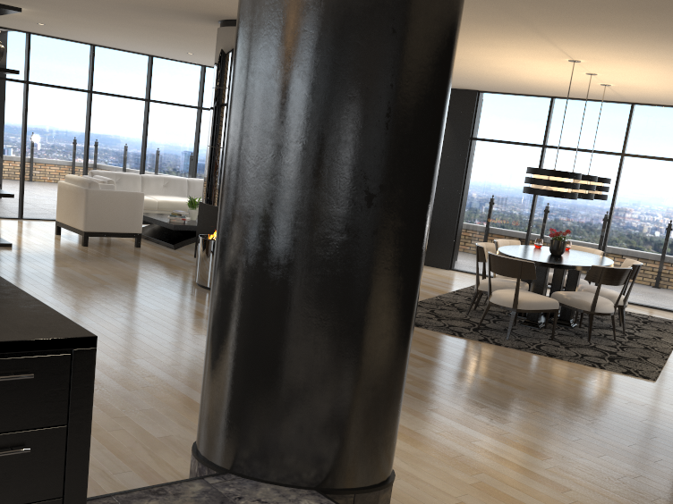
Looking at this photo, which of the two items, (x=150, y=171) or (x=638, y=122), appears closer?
(x=638, y=122)

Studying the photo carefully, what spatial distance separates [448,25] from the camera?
3.10 meters

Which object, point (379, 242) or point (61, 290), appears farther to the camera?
point (61, 290)

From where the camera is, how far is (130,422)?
14.0 feet

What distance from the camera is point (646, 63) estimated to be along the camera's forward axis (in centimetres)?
762

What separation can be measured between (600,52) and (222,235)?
5.19 meters

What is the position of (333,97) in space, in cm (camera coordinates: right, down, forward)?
(-1, -57, 301)

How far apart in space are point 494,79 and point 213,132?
4.05m

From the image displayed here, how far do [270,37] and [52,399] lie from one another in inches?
66.8

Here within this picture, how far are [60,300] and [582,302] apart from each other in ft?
16.8

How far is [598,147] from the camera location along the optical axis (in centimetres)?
1143

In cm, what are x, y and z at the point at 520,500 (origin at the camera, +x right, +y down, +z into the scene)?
(93, 125, 392)

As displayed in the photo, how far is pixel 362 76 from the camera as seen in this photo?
3.00 metres

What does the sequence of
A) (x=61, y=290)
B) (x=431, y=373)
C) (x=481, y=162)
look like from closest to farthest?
(x=431, y=373) → (x=61, y=290) → (x=481, y=162)

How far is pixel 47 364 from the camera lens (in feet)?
6.25

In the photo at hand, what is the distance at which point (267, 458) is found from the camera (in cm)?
320

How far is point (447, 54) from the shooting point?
3.13 metres

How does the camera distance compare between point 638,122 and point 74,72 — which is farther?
point 74,72

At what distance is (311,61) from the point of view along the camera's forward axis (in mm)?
3011

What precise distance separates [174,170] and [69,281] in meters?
6.02

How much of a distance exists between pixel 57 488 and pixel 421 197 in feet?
5.90

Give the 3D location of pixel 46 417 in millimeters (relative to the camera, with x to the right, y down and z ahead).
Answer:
(-723, 414, 1925)

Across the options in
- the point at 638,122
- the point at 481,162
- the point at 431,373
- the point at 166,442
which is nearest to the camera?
the point at 166,442
